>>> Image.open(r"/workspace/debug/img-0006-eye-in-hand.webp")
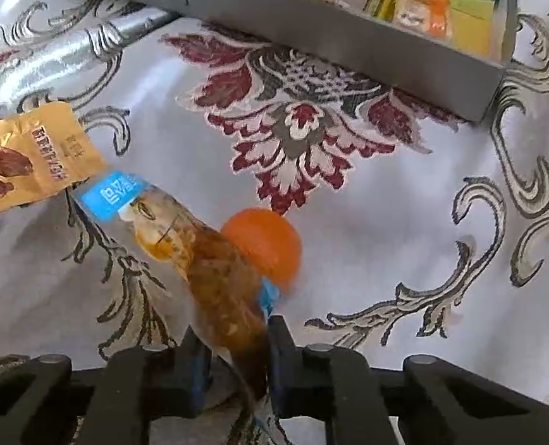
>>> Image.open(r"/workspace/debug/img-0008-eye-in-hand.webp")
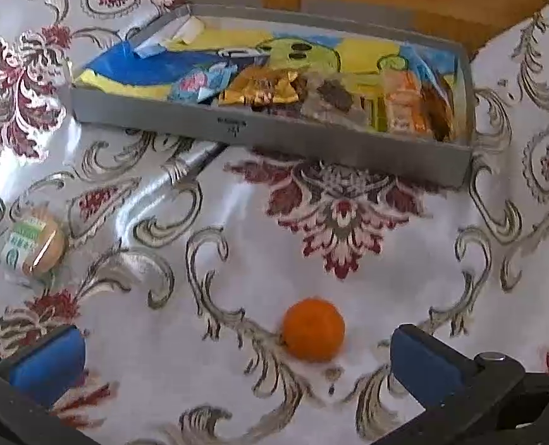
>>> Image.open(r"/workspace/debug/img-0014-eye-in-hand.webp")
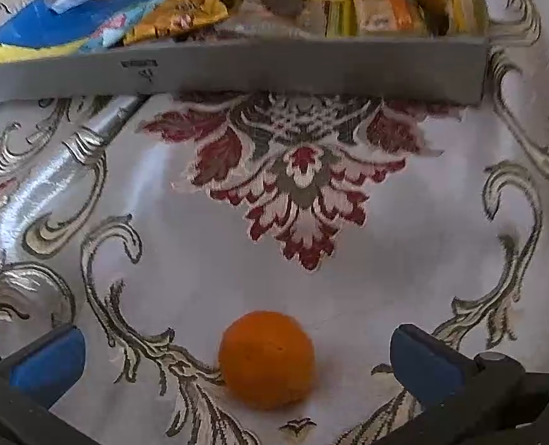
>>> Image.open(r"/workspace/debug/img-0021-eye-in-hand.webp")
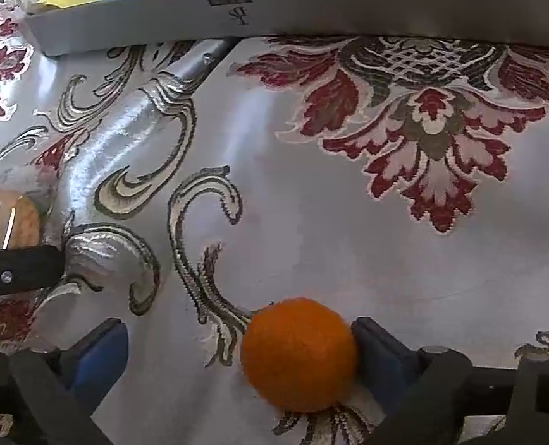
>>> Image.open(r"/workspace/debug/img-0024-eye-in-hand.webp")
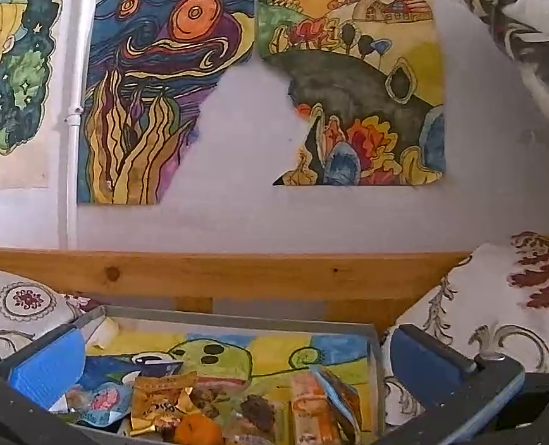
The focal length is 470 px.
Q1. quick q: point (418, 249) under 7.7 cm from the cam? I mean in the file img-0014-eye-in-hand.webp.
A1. No

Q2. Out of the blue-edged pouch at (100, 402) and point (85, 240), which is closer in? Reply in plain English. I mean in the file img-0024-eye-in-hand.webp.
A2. The closer one is the blue-edged pouch at (100, 402).

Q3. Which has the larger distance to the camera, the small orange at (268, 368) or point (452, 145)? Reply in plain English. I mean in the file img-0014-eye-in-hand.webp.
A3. Point (452, 145) lies farther out.

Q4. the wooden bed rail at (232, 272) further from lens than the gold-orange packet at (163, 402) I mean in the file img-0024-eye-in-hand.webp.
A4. Yes

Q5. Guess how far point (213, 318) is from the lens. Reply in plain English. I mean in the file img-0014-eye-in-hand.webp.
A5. Its depth is about 20.0 cm.

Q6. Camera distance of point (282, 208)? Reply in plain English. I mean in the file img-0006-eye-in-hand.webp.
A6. Looks like 21.3 cm.

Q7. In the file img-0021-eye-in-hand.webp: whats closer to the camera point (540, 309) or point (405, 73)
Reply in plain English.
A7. Point (540, 309), I think.

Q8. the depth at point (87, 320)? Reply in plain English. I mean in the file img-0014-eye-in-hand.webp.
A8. 20.4 cm from the camera.

